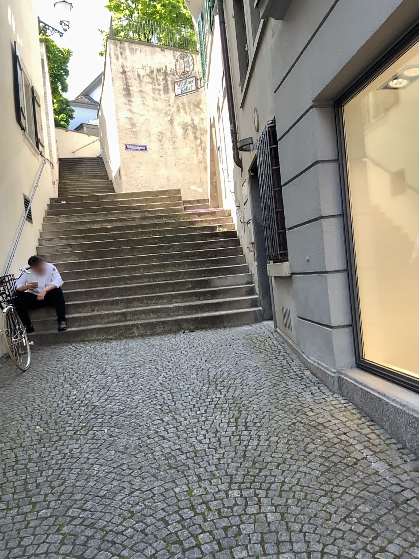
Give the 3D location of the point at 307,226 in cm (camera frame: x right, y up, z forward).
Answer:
(78, 42, 382)

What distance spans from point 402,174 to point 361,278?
2.72 feet

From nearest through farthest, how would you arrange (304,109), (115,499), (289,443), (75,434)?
(115,499) < (289,443) < (75,434) < (304,109)

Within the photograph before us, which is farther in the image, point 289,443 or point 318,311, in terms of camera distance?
point 318,311

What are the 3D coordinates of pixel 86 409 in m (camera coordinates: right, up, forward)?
(-0.94, -0.99, 3.70)

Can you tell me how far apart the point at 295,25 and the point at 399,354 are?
2.60 metres

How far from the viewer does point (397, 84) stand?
137 inches

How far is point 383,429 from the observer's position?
111 inches

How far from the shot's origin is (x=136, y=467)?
267 centimetres

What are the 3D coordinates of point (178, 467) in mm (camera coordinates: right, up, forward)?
(-166, -1021, 2621)

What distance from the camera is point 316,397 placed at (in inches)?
136

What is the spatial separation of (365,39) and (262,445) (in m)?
2.32

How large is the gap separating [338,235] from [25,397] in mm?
2887

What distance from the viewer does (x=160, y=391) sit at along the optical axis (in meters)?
3.99

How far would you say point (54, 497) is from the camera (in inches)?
95.7

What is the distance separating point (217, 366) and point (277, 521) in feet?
8.38

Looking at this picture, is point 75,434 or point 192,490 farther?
point 75,434

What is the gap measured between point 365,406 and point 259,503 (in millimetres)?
1138

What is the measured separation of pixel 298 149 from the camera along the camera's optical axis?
3856 millimetres

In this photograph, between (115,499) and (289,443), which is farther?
(289,443)

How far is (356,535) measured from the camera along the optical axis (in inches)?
75.8

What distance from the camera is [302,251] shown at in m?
3.95

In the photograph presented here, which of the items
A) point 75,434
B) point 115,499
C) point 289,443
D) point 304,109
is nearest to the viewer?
point 115,499
